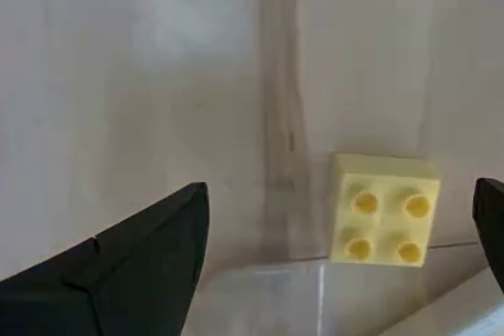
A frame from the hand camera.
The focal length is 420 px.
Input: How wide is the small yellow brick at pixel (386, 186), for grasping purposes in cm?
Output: ~3.5 cm
